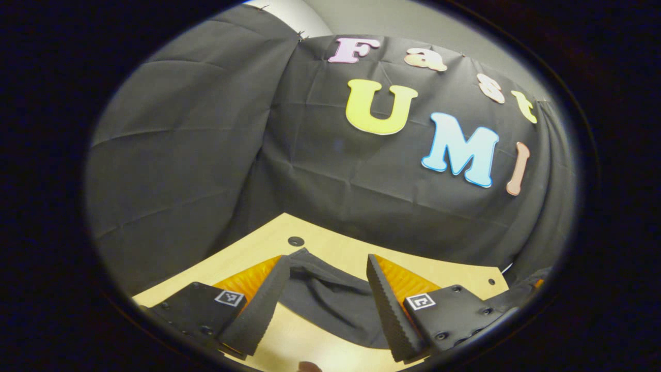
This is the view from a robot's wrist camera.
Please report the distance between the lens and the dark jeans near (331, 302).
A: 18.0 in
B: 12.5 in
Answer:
B
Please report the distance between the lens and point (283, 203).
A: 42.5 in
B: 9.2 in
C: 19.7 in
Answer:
A
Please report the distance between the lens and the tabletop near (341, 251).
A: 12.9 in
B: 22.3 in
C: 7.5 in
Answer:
B
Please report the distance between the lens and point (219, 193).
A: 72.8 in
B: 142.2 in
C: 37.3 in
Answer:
C
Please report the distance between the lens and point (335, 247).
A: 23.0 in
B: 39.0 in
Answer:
A
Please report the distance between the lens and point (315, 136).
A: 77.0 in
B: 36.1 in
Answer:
B
